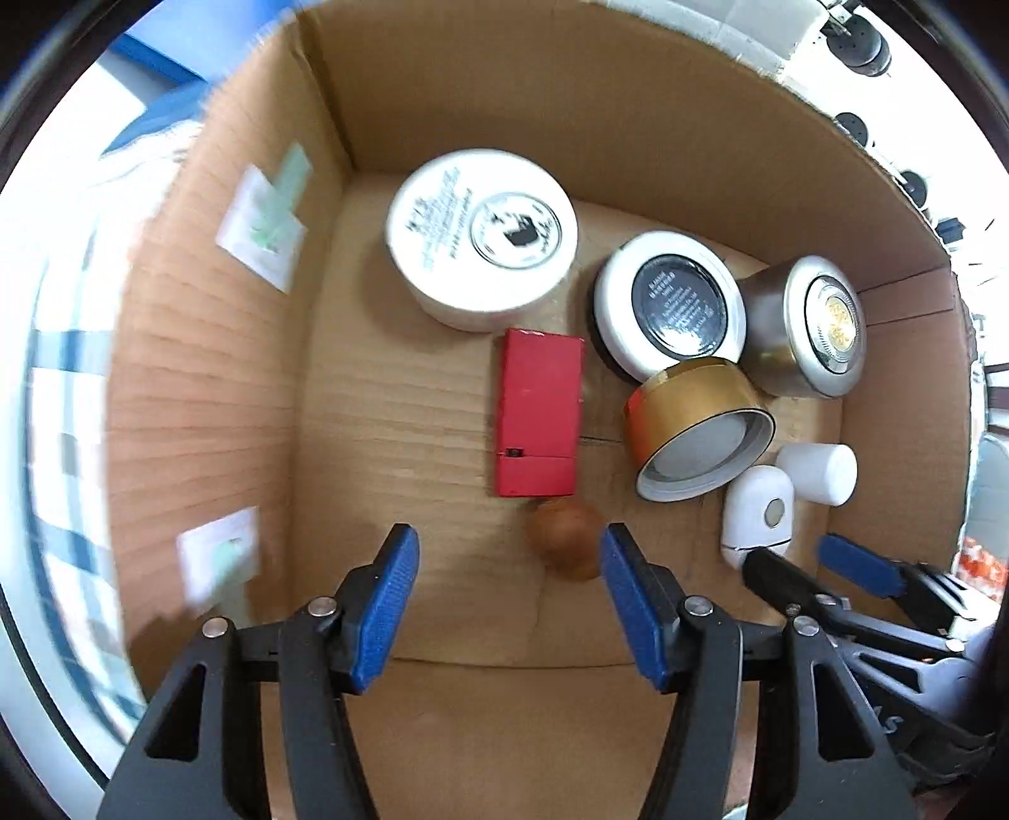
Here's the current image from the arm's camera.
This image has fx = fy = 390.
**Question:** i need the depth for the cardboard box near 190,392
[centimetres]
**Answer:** The cardboard box near 190,392 sits about 8.2 cm away.

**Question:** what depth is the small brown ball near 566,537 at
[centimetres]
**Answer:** It's 14.6 cm away.

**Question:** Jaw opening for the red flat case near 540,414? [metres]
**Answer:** roughly 0.035 m

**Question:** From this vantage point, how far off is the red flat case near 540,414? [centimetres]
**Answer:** 15.6 cm.

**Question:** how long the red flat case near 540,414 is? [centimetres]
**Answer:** Around 6.7 cm long.

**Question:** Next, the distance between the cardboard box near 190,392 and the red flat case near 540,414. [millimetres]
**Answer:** I get 126 mm.

